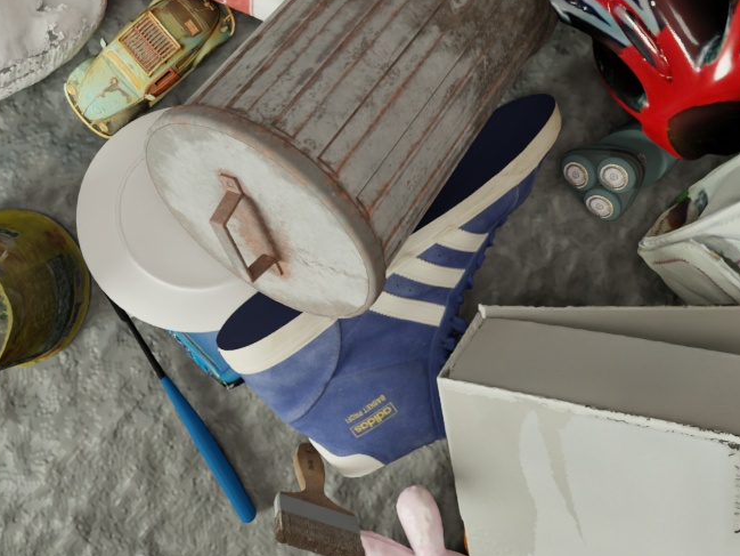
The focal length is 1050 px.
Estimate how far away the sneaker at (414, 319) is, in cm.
58.4
